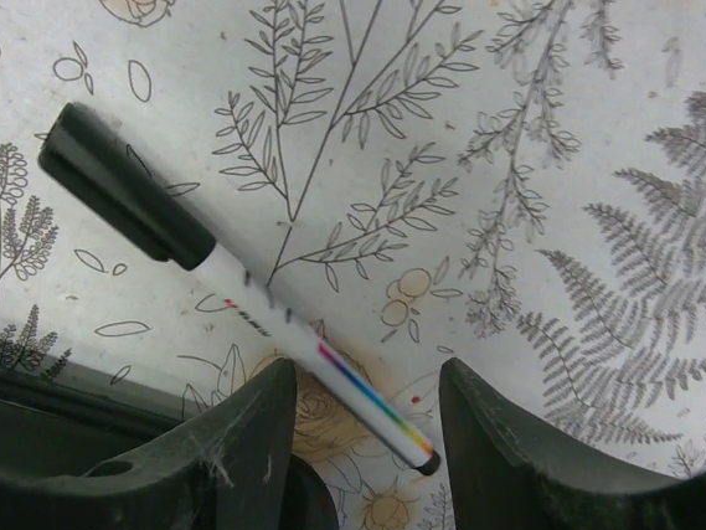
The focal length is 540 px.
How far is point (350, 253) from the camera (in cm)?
14.4
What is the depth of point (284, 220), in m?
0.136
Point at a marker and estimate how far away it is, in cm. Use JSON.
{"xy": [83, 160], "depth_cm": 11.4}
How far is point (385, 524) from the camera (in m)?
0.190
